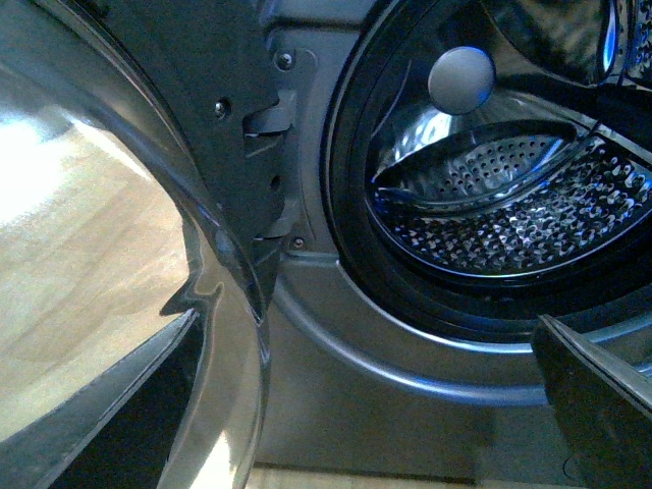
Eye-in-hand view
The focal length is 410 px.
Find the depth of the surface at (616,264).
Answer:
roughly 436 millimeters
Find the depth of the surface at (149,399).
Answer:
roughly 74 millimeters
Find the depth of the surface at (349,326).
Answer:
roughly 403 millimeters
